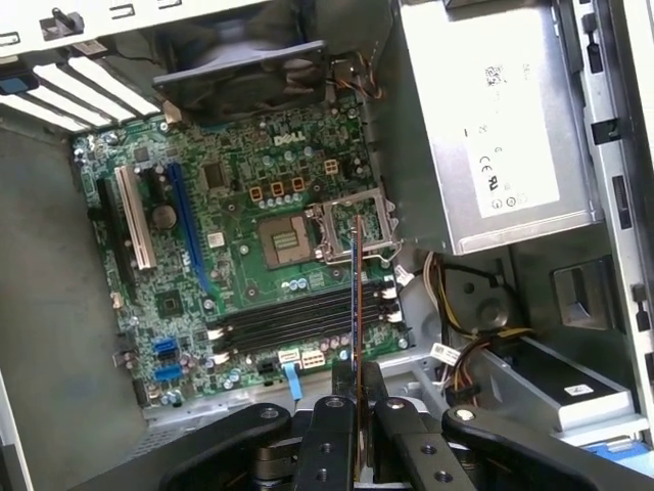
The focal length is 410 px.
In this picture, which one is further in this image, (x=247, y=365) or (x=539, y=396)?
(x=247, y=365)

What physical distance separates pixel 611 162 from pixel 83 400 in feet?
1.192

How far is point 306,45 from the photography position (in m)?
0.201

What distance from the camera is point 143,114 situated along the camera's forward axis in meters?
0.336

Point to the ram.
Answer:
(357, 297)

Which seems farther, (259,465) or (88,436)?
(88,436)

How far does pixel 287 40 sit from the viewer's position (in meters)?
0.206

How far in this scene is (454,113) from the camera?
0.205 meters

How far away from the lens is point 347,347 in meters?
0.349

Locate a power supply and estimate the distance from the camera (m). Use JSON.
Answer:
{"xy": [491, 134], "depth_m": 0.206}

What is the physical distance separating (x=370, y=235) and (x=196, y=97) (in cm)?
17.5

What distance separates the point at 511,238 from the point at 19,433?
0.969 feet

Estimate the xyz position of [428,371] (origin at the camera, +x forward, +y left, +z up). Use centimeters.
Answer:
(36.1, -9.1, -10.9)

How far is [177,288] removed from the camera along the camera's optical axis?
348 mm

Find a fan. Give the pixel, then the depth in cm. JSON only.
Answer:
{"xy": [246, 77], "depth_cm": 22.8}

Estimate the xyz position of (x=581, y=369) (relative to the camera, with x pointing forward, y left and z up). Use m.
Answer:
(0.248, -0.158, -0.075)

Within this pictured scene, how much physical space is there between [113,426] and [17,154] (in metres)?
0.214

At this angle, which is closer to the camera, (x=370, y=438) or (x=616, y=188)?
(x=370, y=438)

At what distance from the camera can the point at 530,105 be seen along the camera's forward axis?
0.674 ft

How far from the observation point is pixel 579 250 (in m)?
0.243
